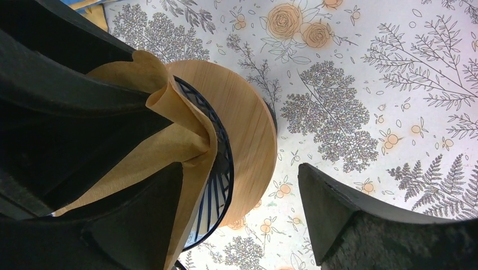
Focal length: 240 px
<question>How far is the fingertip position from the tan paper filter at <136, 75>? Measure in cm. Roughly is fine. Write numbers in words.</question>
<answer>eight centimetres</answer>
